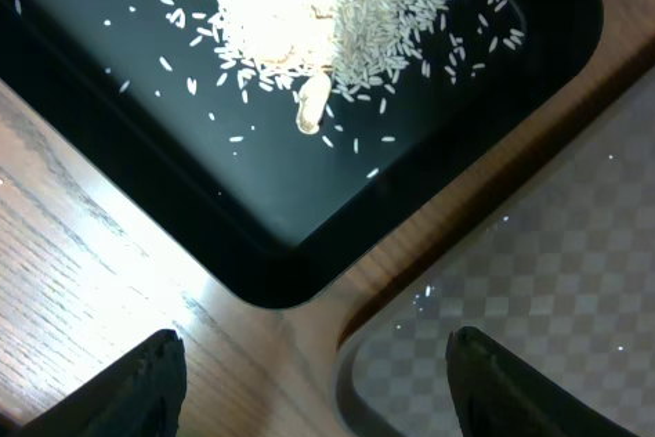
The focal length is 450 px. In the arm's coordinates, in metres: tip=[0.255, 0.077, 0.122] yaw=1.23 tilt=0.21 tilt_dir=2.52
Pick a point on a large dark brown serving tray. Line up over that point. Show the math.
Large dark brown serving tray: at (615, 262)
Where the gripper would land: (295, 195)
Error right in the image ≈ 0.171 m
Error up in the image ≈ -0.036 m
Image right, in the arm's axes = (cos(yaw), sin(yaw)) = (cos(1.23), sin(1.23)) = (0.334, 0.942)
Image up, in the arm's axes = (-sin(yaw), cos(yaw)) = (-0.942, 0.334)
Move = error right × image right + error up × image up = 0.171 × (0.334, 0.942) + (-0.036) × (-0.942, 0.334) = (0.091, 0.149) m
New position = tip + move = (0.255, 0.077) + (0.091, 0.149) = (0.346, 0.226) m
Distance to move = √(0.091² + 0.149²) = 0.175 m
Lined up to begin with (within 0.02 m)? 0.175 ≥ 0.02, so no
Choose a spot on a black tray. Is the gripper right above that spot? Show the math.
Black tray: at (75, 68)
Where the gripper would land: (295, 195)
Error right in the image ≈ -0.099 m
Error up in the image ≈ 0.059 m
Image right, in the arm's axes = (cos(yaw), sin(yaw)) = (cos(1.23), sin(1.23)) = (0.334, 0.942)
Image up, in the arm's axes = (-sin(yaw), cos(yaw)) = (-0.942, 0.334)
Move = error right × image right + error up × image up = -0.099 × (0.334, 0.942) + 0.059 × (-0.942, 0.334) = (-0.089, -0.074) m
New position = tip + move = (0.255, 0.077) + (-0.089, -0.074) = (0.166, 0.003) m
Distance to move = √((-0.089)² + (-0.074)²) = 0.116 m
Lined up (within 0.02 m)? 0.116 ≥ 0.02, so no
